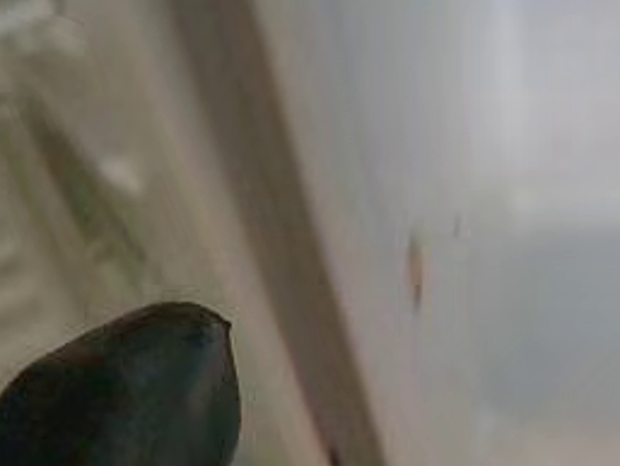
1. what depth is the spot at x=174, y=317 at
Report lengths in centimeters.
~9.5 cm
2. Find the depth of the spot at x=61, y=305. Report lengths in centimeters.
~46.3 cm
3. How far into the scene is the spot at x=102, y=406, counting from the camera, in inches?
~3.0 in
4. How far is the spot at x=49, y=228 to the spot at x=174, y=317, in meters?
~0.420 m
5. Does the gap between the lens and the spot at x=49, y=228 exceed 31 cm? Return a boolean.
true
